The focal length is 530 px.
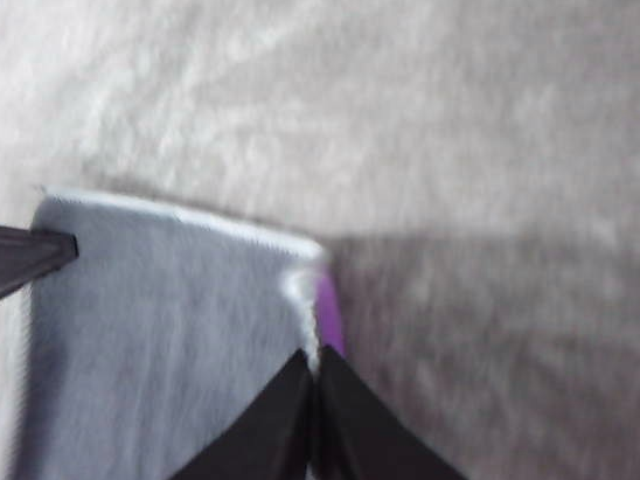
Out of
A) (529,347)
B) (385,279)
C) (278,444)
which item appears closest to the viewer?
(278,444)

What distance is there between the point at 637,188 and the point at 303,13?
133 millimetres

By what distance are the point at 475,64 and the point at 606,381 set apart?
79 mm

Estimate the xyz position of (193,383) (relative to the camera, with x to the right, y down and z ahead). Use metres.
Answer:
(-0.046, 0.052, 0.191)

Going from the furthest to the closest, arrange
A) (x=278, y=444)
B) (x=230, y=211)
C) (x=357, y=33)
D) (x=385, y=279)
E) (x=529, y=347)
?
(x=230, y=211), (x=357, y=33), (x=385, y=279), (x=529, y=347), (x=278, y=444)

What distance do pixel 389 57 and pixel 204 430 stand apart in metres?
0.135

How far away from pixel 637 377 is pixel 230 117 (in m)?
0.167

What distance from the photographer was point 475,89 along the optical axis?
5.16 inches

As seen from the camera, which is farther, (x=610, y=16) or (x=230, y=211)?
(x=230, y=211)

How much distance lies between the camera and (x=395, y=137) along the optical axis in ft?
0.482

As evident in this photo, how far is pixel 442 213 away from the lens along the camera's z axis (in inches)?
5.14

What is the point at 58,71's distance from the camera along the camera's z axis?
0.413 metres

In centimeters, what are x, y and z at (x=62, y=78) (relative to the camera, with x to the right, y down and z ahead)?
(-19.5, -12.2, 40.0)

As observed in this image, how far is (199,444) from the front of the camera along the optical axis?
181 millimetres

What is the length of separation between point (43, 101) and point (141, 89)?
193 mm

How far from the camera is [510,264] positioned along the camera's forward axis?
0.115 meters

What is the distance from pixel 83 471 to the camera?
0.783 ft

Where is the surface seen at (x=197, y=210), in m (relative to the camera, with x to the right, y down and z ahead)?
(-0.050, -0.012, 0.216)

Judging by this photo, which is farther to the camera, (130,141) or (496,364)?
(130,141)

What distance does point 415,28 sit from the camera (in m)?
0.150

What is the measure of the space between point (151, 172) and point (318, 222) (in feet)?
0.415

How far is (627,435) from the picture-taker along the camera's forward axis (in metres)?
0.094

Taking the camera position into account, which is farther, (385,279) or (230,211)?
(230,211)
